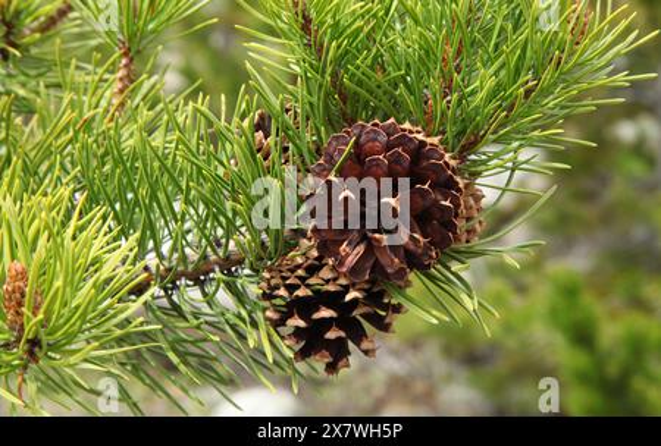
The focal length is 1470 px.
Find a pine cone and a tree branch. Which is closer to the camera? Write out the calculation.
Pine cone: pixel (423, 201), depth ~ 39.0 cm
Tree branch: pixel (188, 273), depth ~ 43.4 cm
Depths: 39.0 < 43.4
Closer: pine cone
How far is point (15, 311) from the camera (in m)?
0.367
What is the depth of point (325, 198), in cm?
38.8
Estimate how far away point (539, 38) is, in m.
0.405
